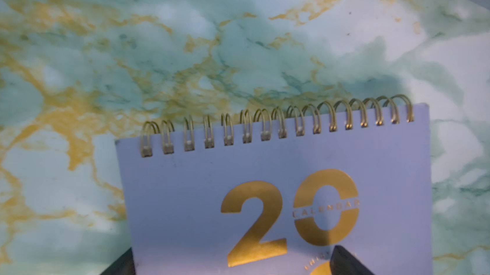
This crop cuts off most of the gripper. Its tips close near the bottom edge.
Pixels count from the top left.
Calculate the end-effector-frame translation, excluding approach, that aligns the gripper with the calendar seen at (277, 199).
right: 2.2 centimeters and up: 2.1 centimeters
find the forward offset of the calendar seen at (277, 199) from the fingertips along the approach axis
1.4 centimeters
